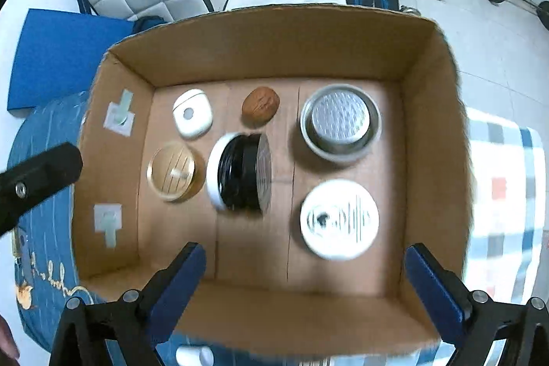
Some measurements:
Input: Given the location of the brown cardboard box at pixel <266, 296>, what camera-frame translation (left/right, up/down, forward/back) would bring the white lid at pixel <340, 219> to it?
Output: 6.9 centimeters left, 8.5 centimeters down and 1.7 centimeters forward
Input: Quick check: is the white lid too wide for fingers that open to 10 centimeters?
Output: no
